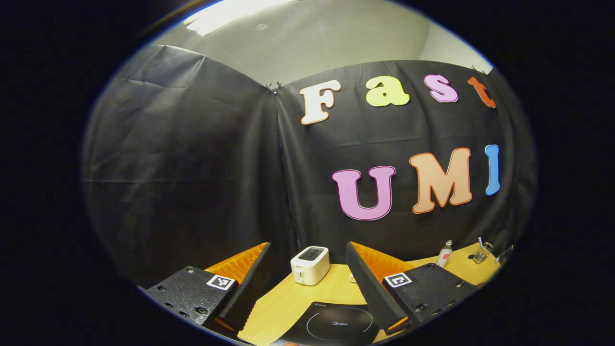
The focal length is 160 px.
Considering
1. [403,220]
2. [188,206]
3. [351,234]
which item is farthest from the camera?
[351,234]

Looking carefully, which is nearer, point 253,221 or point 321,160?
point 253,221

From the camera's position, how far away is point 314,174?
0.803 m

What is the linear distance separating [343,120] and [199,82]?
705 mm

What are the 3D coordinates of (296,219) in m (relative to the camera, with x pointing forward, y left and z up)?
(0.877, 0.062, -0.296)

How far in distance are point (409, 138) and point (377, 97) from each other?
272mm

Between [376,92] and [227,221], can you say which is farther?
[376,92]

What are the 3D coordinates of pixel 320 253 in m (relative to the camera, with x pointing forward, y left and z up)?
(0.620, -0.060, -0.410)

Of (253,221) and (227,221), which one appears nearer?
(227,221)

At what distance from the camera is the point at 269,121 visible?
827mm

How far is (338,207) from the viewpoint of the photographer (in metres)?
0.747

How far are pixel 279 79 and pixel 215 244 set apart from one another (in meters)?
1.304

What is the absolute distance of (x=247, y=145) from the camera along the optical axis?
0.653 metres

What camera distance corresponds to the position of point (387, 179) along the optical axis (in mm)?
620

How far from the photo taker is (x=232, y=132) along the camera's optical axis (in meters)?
0.574

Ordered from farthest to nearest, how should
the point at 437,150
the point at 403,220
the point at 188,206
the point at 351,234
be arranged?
the point at 351,234, the point at 403,220, the point at 437,150, the point at 188,206

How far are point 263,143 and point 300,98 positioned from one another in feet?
1.323

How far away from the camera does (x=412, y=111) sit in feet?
1.750

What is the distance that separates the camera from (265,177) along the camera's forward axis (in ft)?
2.432

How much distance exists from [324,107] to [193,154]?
67.7 cm

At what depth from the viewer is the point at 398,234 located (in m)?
0.610

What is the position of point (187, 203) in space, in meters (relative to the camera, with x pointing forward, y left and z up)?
(0.377, 0.385, -0.104)

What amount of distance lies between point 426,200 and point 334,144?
543 mm
